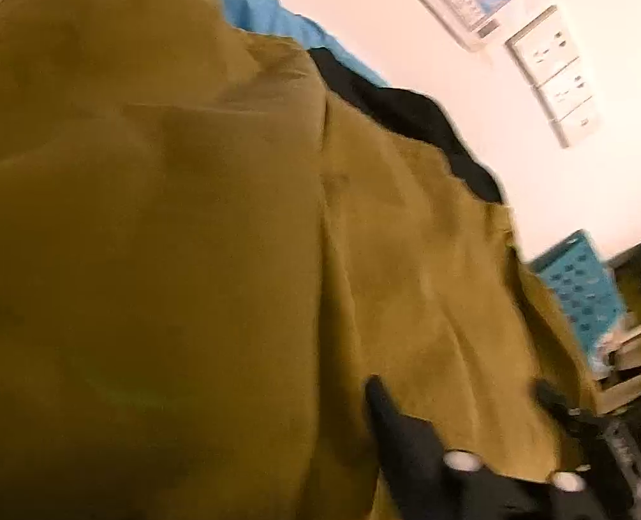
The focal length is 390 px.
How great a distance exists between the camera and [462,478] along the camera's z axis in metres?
0.073

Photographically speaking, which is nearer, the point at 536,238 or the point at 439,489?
the point at 439,489

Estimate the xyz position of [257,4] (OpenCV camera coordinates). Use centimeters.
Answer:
(-4.4, -22.3, 28.6)

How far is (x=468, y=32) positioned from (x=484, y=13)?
1.22 inches

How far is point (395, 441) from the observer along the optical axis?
3.31 inches

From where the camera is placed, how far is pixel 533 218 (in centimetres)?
68.5

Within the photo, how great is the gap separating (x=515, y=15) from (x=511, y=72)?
0.263 feet

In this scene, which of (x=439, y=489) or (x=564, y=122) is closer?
(x=439, y=489)

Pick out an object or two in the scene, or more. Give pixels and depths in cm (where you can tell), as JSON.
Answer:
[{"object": "black garment", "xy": [409, 115], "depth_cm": 38.9}, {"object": "teal perforated basket", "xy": [581, 287], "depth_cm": 73.8}, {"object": "mustard-brown garment", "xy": [154, 261]}]

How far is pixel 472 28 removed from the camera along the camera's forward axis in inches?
13.78

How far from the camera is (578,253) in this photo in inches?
29.86

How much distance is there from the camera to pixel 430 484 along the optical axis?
72 millimetres

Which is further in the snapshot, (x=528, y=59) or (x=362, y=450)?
(x=528, y=59)

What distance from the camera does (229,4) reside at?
0.275 meters

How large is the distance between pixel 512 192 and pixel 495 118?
0.590ft

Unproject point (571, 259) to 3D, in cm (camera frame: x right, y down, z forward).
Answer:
(58.6, -0.9, 77.0)

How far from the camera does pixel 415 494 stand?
7.2cm

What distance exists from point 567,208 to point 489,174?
1.030ft
